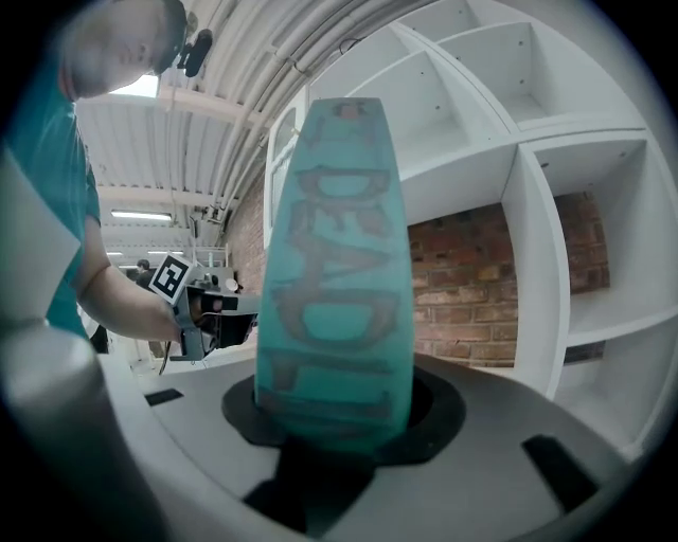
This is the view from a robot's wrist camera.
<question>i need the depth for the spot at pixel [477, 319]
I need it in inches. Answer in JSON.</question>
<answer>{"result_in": 15}</answer>
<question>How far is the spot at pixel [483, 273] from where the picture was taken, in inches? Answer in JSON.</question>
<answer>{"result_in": 14}</answer>
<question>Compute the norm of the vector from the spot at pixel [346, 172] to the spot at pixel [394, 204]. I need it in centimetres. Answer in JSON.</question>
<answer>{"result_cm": 3}</answer>
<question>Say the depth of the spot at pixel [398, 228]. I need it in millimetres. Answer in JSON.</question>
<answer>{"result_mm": 65}</answer>
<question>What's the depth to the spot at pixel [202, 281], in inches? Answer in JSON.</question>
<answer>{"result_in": 8}</answer>
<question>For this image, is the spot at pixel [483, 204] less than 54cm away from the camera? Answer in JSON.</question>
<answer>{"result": true}</answer>
